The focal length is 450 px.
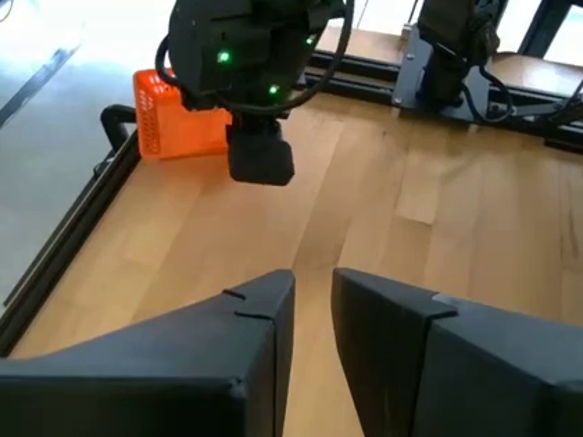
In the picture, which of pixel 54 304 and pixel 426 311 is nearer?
pixel 426 311

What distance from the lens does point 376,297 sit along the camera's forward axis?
3.23 inches

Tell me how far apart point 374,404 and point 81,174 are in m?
1.77

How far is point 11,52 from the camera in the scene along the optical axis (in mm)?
2103

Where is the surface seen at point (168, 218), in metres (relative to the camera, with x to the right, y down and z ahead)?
(-0.154, 0.000, 0.554)

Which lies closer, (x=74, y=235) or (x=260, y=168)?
(x=260, y=168)

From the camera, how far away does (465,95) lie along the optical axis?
26.02 inches

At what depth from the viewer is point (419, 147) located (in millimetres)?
633

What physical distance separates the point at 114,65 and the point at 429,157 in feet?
6.18

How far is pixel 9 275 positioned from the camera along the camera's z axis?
1.39m

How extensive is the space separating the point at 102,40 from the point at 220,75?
85.60 inches

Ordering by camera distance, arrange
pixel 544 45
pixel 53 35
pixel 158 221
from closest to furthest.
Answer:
pixel 158 221, pixel 544 45, pixel 53 35

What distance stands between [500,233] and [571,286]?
0.300ft

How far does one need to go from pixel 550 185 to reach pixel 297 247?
34.4 centimetres

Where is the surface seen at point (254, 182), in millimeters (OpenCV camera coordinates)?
(-36, -35, 439)

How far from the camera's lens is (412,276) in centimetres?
51.2

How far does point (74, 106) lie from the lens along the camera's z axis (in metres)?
1.88

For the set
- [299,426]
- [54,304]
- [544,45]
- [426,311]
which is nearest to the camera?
[426,311]

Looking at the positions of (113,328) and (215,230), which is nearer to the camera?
(113,328)

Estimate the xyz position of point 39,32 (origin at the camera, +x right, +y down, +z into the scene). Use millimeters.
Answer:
(-1291, -954, 2216)

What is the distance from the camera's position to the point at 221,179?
594 mm

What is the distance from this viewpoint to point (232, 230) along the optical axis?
54.5cm

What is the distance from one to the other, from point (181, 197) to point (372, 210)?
0.801ft
